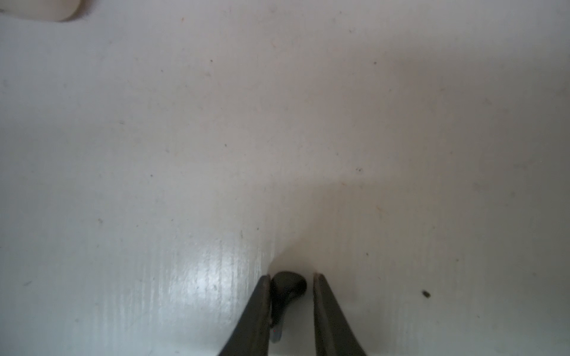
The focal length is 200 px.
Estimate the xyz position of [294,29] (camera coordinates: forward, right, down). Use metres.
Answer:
(0.098, 0.001, -0.065)

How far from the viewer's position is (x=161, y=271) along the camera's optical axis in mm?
98

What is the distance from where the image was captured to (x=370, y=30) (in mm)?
98

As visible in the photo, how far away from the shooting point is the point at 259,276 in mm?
99

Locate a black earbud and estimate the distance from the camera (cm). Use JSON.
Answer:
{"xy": [286, 286], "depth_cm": 9.4}

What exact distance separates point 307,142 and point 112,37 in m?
0.108

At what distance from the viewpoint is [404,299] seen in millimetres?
98

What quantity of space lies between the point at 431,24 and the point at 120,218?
0.176m

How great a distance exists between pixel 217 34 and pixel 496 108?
14.0 centimetres

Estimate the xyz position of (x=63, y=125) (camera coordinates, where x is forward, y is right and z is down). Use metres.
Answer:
(0.099, -0.113, -0.022)

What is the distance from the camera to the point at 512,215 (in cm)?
9.6

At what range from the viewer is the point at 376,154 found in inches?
3.83

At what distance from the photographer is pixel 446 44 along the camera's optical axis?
0.318 feet

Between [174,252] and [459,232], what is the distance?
13.9 cm

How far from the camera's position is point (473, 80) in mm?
97
